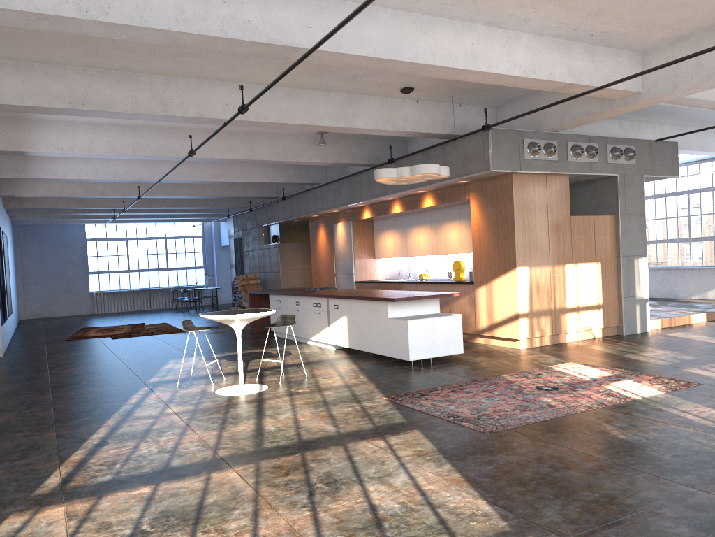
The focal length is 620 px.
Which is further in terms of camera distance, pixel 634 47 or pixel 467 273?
pixel 467 273

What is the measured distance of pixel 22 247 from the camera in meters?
23.4

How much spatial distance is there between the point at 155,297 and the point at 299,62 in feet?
71.7

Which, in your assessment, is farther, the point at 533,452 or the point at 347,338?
the point at 347,338

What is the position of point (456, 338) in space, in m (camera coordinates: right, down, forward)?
(1.03, 0.79, 8.70)

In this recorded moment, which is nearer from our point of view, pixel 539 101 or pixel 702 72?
pixel 702 72

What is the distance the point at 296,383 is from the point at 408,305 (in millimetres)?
2109

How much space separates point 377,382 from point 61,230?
68.8 feet

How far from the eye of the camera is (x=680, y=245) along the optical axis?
17.2 meters

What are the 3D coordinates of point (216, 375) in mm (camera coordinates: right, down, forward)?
(-2330, 1302, 8595)

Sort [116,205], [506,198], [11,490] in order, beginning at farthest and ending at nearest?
[116,205] > [506,198] > [11,490]

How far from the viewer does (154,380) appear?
8.51 m

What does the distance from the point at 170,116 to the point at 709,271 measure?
14.5 m

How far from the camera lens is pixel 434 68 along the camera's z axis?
21.4 feet

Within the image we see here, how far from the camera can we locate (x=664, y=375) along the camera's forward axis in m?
7.07

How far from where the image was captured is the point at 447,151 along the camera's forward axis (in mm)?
10025

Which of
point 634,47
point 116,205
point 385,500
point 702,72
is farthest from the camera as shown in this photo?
point 116,205

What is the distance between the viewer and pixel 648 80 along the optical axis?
7.91m

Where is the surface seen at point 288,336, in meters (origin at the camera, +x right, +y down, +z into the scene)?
(-1.92, 1.10, 12.50)

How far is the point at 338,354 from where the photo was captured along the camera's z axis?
1005 cm

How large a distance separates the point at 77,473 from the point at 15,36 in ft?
15.0

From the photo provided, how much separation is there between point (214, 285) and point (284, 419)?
2206cm

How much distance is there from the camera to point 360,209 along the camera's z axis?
45.5 feet
